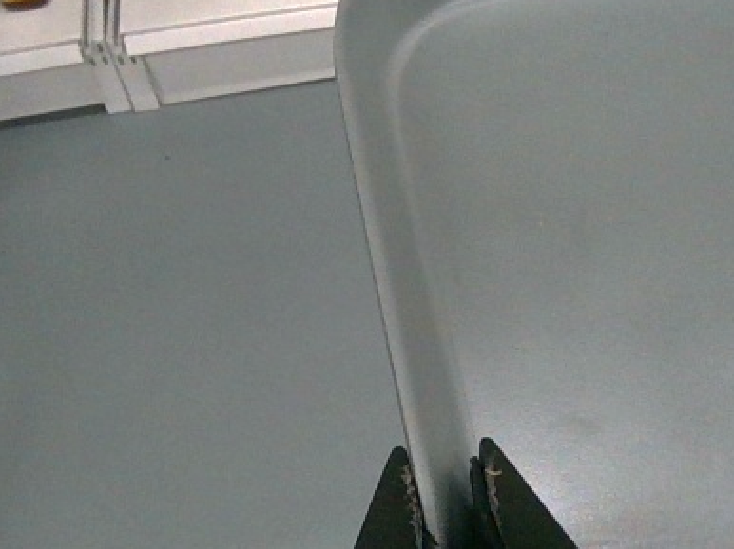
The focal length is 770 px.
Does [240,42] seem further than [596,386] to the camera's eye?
Yes

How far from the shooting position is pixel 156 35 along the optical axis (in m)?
1.14

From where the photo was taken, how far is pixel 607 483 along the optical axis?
10.2 centimetres

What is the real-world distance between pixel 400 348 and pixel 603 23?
0.264ft

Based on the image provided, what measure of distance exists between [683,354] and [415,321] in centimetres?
4.0

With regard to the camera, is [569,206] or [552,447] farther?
[569,206]

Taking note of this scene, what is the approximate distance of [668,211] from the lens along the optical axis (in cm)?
12.4

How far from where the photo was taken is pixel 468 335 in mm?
114

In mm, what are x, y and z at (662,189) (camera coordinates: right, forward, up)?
(48, 126, 14)

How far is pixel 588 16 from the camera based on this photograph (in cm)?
14.5

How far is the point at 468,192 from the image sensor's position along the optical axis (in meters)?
0.13

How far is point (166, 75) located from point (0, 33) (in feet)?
0.80

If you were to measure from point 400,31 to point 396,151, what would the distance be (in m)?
0.03

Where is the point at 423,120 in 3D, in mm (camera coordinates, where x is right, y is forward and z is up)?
(10, 136, 27)

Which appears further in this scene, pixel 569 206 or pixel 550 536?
pixel 569 206

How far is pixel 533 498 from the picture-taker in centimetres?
8.2

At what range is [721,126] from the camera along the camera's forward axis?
0.13 metres

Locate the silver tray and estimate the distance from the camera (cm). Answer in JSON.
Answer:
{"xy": [700, 265], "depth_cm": 11.8}
